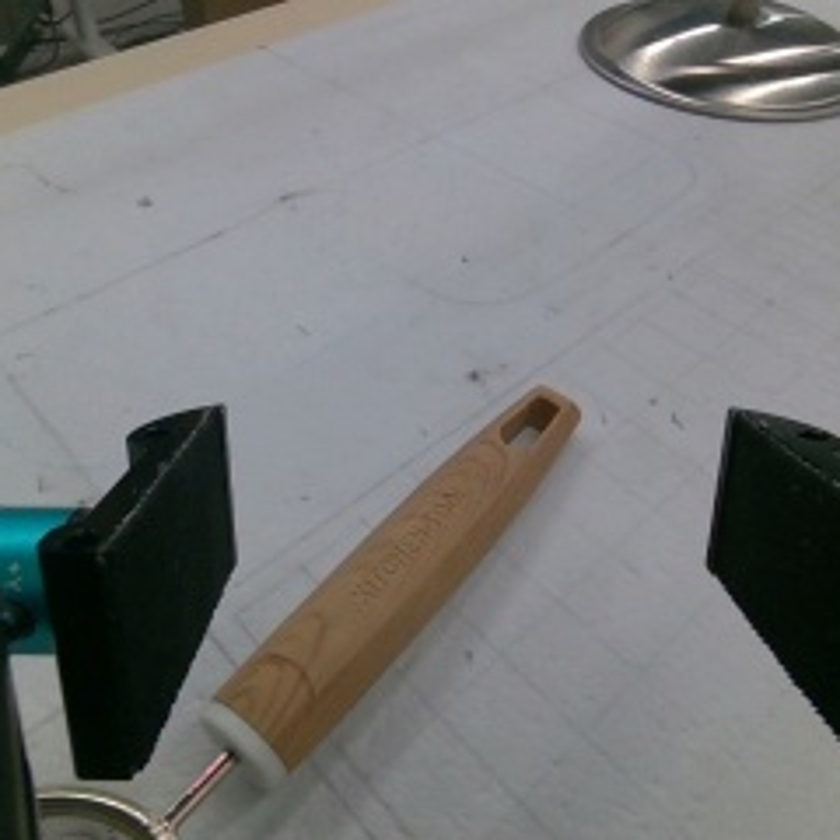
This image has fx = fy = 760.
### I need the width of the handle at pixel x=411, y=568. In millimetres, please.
22

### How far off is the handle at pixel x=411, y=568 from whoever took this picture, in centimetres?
16.4

